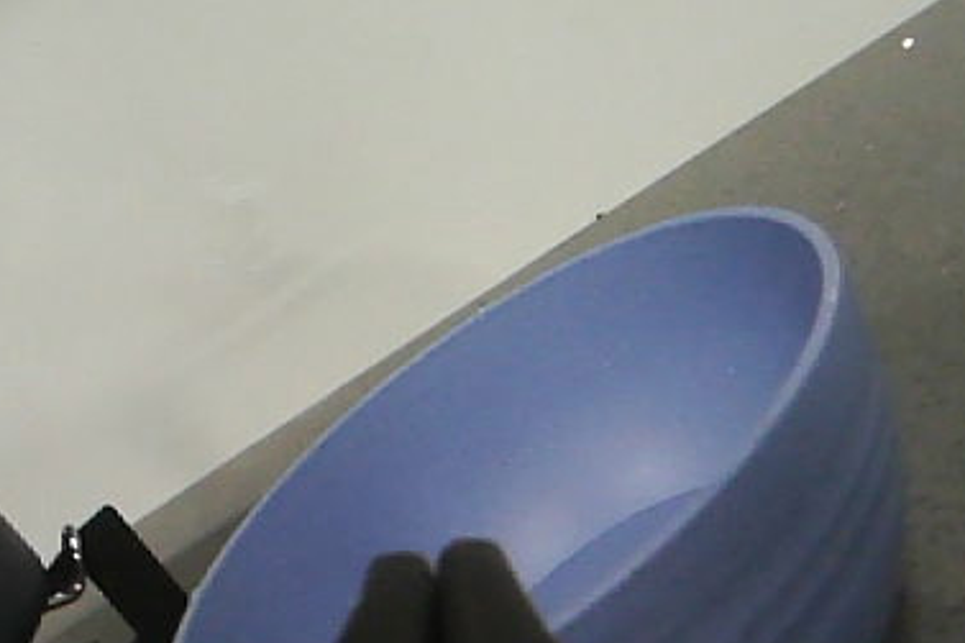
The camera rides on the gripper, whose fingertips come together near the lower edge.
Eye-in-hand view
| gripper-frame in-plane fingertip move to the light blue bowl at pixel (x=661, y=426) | 2 inches right, 3 inches down. |
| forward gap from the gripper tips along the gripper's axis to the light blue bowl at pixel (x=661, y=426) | 7 inches. |
